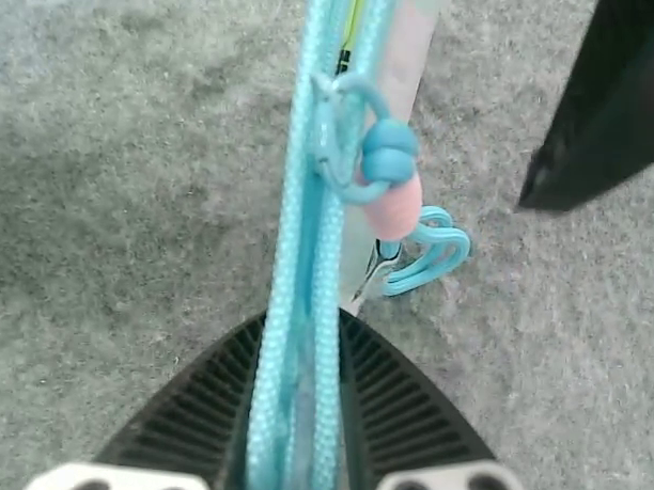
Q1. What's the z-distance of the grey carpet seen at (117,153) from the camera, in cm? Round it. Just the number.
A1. 19

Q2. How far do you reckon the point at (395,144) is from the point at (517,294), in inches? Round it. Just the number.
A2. 6

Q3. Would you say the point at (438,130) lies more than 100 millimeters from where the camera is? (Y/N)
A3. Y.

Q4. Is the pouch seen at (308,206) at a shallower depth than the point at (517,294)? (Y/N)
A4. Y.

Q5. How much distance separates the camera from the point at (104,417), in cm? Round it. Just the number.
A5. 17

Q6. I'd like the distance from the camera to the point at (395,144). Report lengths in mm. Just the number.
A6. 112

